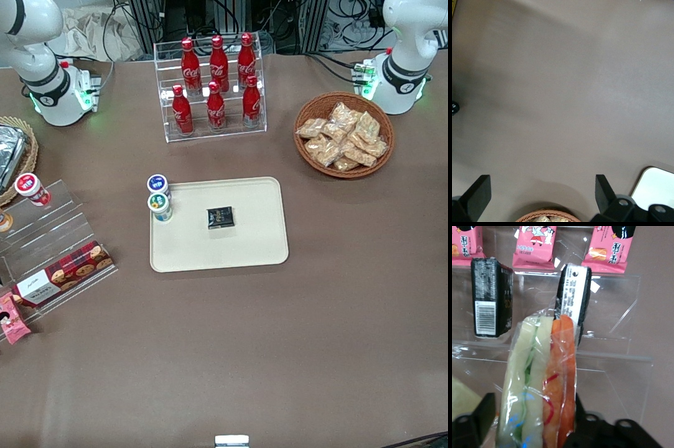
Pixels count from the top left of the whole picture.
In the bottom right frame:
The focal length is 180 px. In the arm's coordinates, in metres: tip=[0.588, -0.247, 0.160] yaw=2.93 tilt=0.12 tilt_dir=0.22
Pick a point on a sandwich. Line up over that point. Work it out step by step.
Sandwich: at (540, 383)
Spot straight below the gripper: (533, 398)
Offset right in the image ≈ 0.011 m
Offset up in the image ≈ 0.029 m
Image right, in the arm's axes = (cos(yaw), sin(yaw)) = (cos(2.93), sin(2.93)) = (-0.978, 0.210)
Image up, in the arm's axes = (-sin(yaw), cos(yaw)) = (-0.210, -0.978)
Move = offset right · image right + offset up · image up = 0.011 · (-0.978, 0.210) + 0.029 · (-0.210, -0.978) = (-0.017, -0.026) m
New position = tip + move = (0.588, -0.247) + (-0.017, -0.026) = (0.571, -0.273) m
Distance to move = √((-0.017)² + (-0.026)²) = 0.031 m
Lined up before moving (within 0.02 m)? 0.031 ≥ 0.02, so no
